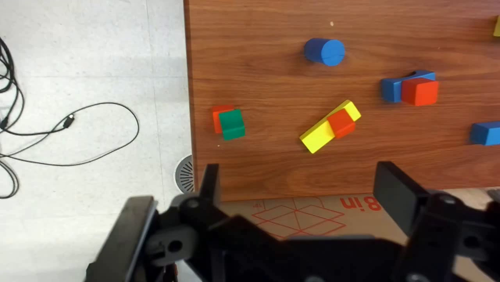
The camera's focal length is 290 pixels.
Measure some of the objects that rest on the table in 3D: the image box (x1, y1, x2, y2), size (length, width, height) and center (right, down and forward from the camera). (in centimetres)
- blue block: [304, 38, 345, 66]; [3.2, 2.9, 6.2]; [9.1, -11.4, 36.2] cm
- yellow block: [300, 100, 361, 154]; [9.0, 3.5, 1.6]; [11.7, -2.3, 42.6] cm

